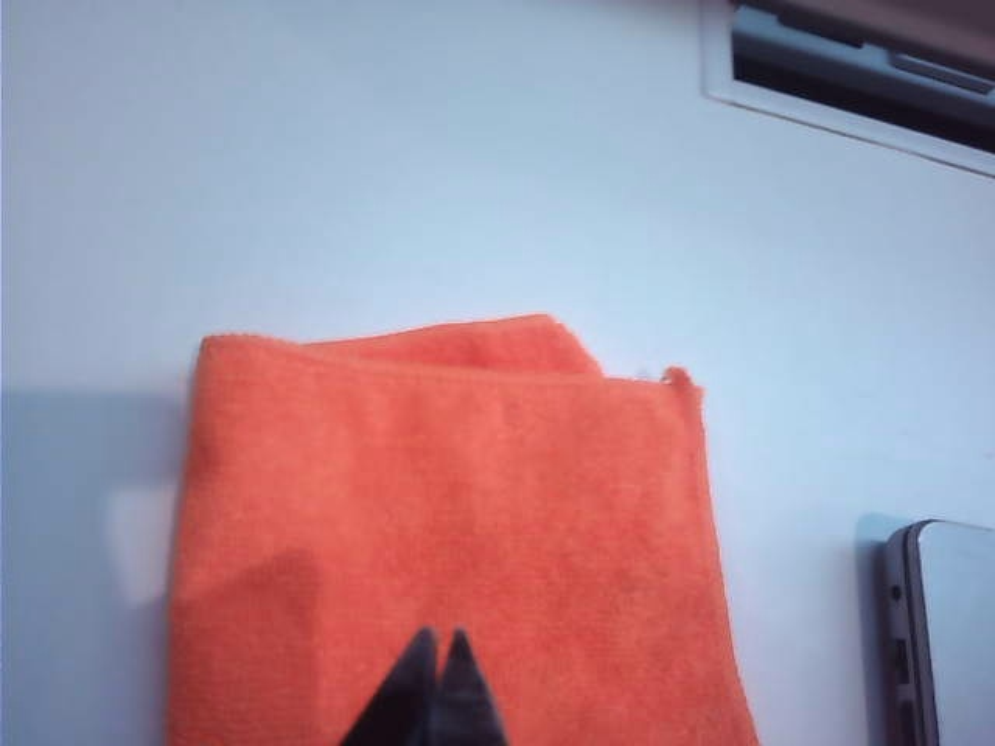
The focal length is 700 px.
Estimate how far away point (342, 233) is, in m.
0.245
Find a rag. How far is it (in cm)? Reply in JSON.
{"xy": [442, 536], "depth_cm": 20.0}
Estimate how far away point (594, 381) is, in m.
0.227
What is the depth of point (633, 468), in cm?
21.7
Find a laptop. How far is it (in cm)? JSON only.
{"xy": [939, 631], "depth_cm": 21.4}
